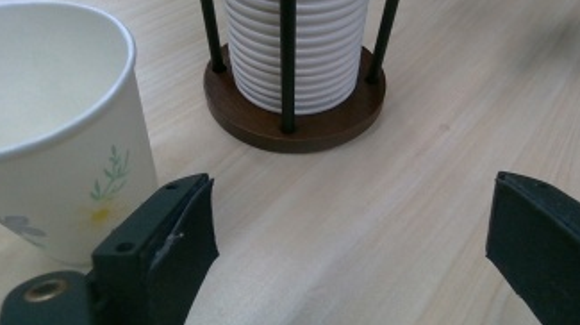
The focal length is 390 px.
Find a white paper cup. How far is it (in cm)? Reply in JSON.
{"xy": [45, 159], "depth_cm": 10.4}
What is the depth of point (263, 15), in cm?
16.7
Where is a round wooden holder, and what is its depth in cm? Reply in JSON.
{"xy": [325, 129], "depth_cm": 20.4}
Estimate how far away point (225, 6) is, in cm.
18.3
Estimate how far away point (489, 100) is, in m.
0.249
